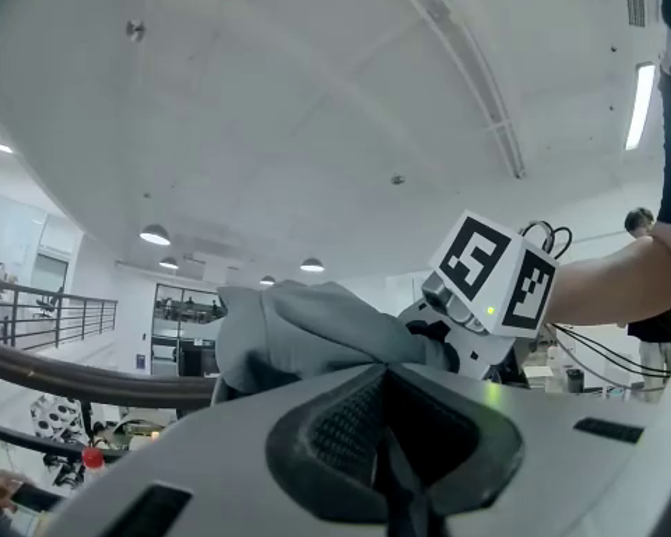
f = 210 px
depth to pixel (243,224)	5.34 meters
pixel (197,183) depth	3.80 meters
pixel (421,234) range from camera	3.76 meters
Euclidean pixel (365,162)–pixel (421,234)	1.72 meters
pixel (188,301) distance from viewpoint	6.60 meters
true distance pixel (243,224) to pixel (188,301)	3.62 meters
